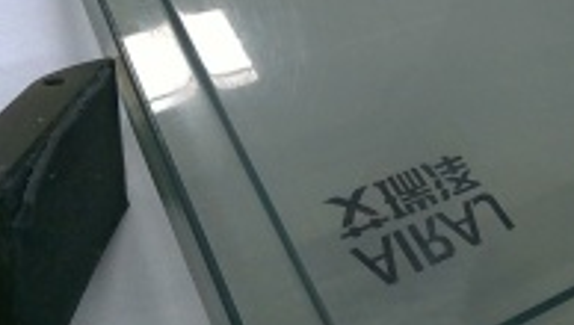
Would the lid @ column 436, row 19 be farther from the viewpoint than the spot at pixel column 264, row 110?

yes

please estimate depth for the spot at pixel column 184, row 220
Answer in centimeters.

I'd say 9.0 centimeters.

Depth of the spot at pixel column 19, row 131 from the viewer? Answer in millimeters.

Close to 70 millimeters.

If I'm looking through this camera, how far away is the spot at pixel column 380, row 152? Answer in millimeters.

The spot at pixel column 380, row 152 sits about 103 millimeters away.

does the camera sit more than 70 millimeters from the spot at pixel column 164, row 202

yes

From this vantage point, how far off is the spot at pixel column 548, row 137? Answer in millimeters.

Its depth is about 115 millimeters.

